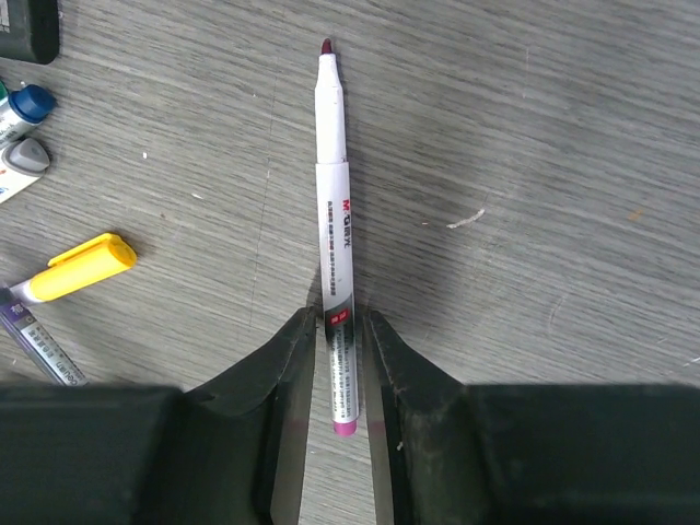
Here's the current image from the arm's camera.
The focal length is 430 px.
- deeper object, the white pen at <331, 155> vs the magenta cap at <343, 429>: the magenta cap
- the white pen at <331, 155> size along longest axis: 132 millimetres
